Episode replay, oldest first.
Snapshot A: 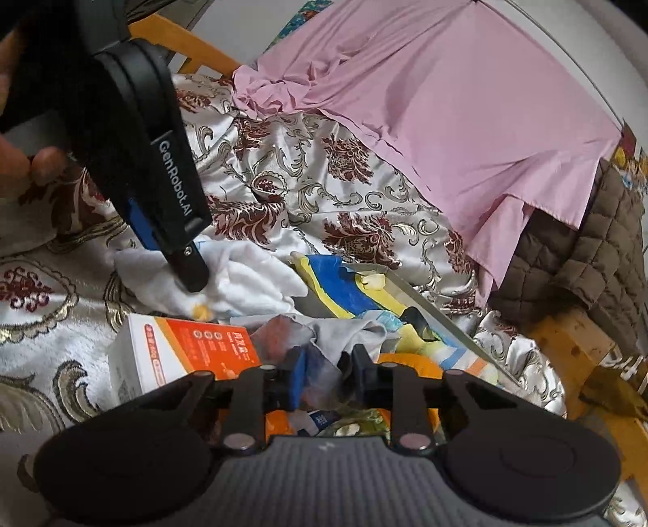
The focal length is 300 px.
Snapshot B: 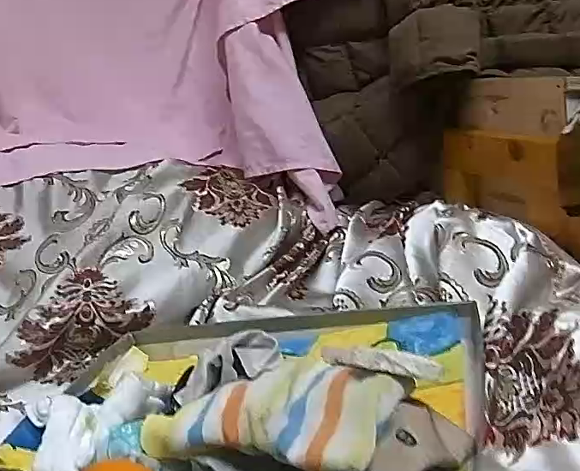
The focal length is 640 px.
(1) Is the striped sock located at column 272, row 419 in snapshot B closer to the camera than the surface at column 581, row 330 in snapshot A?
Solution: yes
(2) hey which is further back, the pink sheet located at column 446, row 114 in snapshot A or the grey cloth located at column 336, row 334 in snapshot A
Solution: the pink sheet
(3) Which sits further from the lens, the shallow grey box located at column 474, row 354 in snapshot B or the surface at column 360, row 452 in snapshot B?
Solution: the shallow grey box located at column 474, row 354 in snapshot B
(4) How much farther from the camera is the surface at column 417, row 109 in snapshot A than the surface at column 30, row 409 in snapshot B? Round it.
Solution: 40 cm
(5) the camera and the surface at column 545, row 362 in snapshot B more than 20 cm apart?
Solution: yes
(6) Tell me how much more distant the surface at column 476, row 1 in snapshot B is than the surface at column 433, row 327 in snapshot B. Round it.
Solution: 22 cm
